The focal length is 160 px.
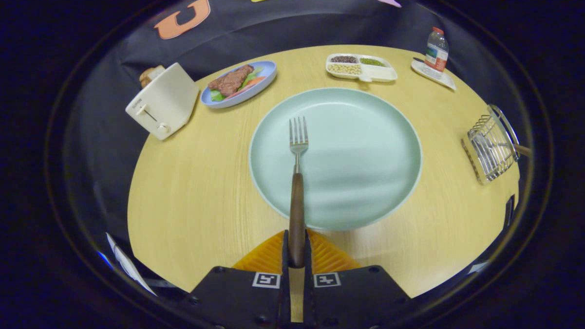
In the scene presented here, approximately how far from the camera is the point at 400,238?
117mm

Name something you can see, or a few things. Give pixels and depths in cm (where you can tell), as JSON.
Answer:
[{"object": "small bottle", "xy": [437, 49]}, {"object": "fork", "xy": [297, 190], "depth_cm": 15.3}, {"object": "toaster", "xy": [162, 102]}, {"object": "wire cutlery holder", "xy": [491, 148]}, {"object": "round wooden table", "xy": [189, 204], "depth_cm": 19.6}, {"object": "big green plate", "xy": [364, 151], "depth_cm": 17.5}]

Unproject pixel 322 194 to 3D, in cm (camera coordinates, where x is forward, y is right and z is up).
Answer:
(16.1, 3.1, -3.6)

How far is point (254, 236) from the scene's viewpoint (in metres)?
0.156

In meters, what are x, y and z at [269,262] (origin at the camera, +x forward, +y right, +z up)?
(0.085, -0.017, -0.076)

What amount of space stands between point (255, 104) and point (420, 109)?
312 mm

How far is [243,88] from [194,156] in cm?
19.3

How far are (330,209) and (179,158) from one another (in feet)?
0.959

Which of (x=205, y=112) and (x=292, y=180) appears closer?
(x=292, y=180)

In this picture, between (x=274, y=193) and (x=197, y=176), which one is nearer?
(x=274, y=193)

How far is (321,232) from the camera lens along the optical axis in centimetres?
14.4

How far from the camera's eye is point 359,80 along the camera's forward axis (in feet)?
0.841

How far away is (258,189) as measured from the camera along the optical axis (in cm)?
15.4

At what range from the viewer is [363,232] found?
0.436ft

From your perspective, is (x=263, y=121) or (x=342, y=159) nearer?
(x=342, y=159)

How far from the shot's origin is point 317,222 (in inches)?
5.68

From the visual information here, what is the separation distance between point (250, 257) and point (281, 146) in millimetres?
153

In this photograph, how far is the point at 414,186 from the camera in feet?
0.393
